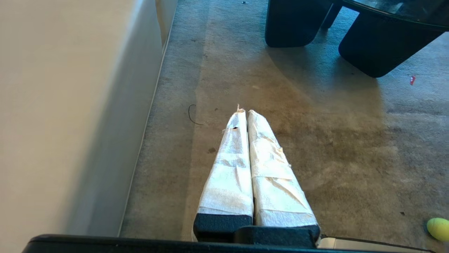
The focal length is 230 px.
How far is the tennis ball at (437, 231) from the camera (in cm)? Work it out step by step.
Real span ≈ 6.3 cm
Opposite edges: (437, 218), (437, 239)
Apparent span = 239 - 218 = 21 px
Depth = focal length * real span / apparent span = 230 * 6.3 / 21 = 69.0 cm
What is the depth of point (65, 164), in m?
0.302
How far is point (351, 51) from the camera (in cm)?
107.1
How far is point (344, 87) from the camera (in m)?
1.022
